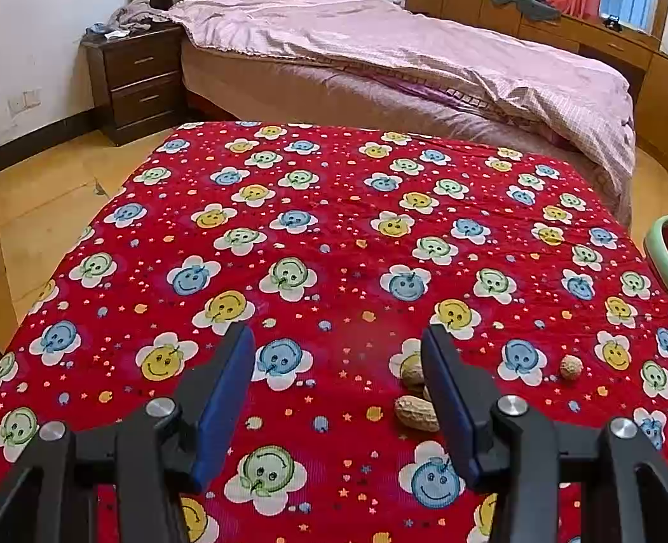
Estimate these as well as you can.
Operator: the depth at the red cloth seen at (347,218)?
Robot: 348 millimetres.
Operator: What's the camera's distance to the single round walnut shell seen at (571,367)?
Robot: 223 millimetres.
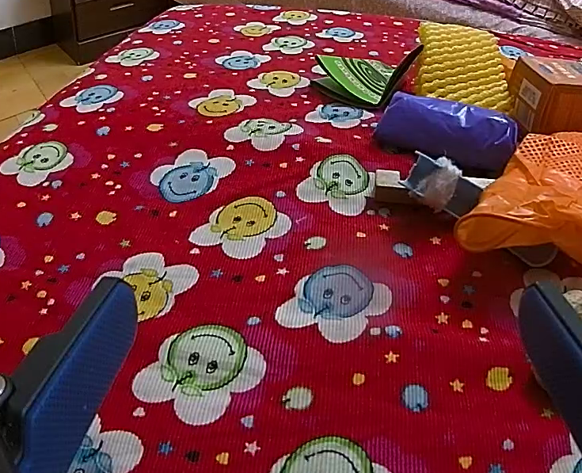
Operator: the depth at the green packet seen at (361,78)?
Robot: 306 millimetres.
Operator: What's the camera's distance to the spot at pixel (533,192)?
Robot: 180 millimetres.
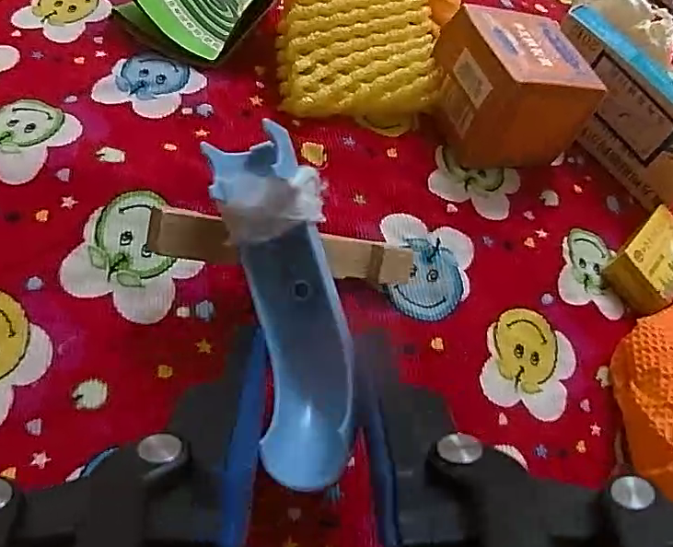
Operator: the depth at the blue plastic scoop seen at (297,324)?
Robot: 119 millimetres.
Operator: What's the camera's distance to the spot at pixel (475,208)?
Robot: 195 millimetres.
